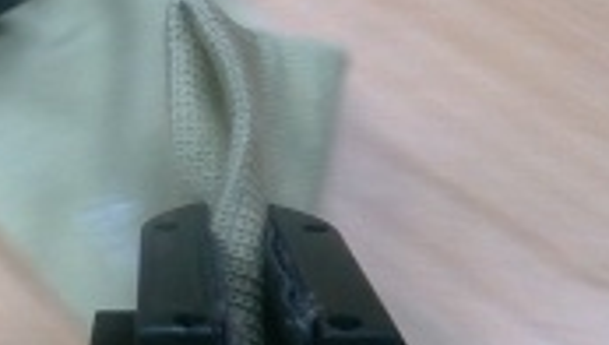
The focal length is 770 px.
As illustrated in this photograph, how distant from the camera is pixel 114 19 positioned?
0.166m

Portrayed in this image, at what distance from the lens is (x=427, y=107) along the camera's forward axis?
177 millimetres

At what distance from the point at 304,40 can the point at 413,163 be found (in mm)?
35

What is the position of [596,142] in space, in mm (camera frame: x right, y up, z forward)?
(61, 6, 180)

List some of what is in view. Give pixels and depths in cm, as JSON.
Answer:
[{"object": "sock", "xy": [223, 149], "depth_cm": 12.6}]

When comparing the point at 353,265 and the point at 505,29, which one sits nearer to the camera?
the point at 353,265

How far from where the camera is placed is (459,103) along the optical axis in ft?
0.587

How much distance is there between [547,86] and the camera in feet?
0.604

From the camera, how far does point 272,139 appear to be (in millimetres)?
154

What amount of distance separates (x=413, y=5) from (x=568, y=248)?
6.4 cm

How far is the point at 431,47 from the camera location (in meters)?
0.184

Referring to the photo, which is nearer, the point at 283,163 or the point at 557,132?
the point at 283,163

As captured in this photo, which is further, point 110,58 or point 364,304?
point 110,58

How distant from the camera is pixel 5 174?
6.01 inches

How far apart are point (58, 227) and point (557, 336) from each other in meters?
0.101

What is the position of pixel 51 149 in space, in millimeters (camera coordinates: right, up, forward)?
(-53, 5, 156)

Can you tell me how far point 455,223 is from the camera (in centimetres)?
16.6

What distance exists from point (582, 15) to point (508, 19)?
0.017m
